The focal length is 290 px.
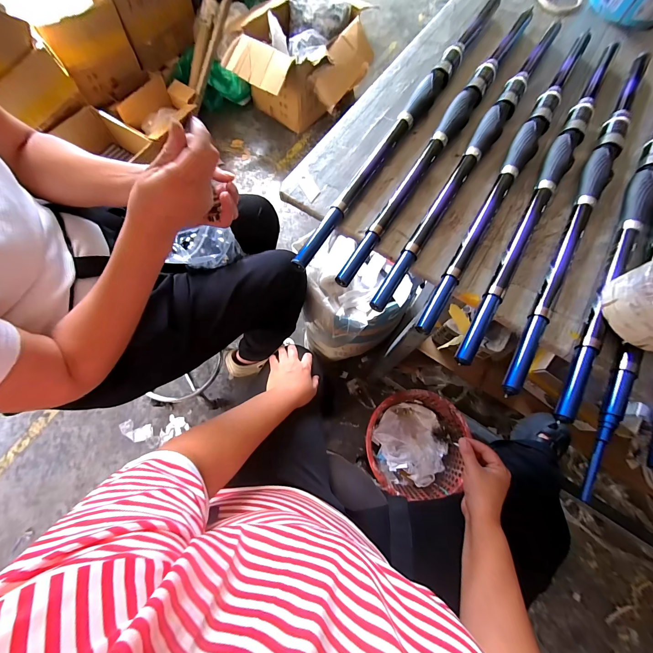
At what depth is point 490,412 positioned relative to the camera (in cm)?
104.8

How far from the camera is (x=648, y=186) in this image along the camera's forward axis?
1.162 ft

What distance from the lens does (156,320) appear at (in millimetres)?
466

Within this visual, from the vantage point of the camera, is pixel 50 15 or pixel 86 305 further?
pixel 50 15

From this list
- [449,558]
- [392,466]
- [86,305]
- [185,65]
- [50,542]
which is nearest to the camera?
[50,542]

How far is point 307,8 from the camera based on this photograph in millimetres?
1305

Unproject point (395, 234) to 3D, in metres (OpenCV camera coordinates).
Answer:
(0.082, -0.109, 0.347)

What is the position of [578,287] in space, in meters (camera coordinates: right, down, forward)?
(0.287, -0.044, 0.332)

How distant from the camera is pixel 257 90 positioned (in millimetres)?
1428

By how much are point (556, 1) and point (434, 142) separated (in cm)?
46.6

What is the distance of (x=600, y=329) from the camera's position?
0.29 m

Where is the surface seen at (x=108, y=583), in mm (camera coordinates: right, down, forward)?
(-114, 134, 153)

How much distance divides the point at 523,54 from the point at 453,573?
801 mm

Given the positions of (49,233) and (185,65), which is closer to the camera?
(49,233)

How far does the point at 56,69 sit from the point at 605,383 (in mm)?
1741

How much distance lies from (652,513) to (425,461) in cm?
83.2

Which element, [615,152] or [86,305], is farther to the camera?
[615,152]

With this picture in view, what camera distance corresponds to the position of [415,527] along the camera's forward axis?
435 mm

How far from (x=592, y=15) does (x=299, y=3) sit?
52.70 inches

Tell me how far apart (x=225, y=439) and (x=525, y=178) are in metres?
0.51

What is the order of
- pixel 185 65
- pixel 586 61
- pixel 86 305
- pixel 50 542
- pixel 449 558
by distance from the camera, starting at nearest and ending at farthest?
1. pixel 50 542
2. pixel 86 305
3. pixel 449 558
4. pixel 586 61
5. pixel 185 65

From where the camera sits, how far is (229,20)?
138.0 cm

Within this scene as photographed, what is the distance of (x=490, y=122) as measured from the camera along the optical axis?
382mm
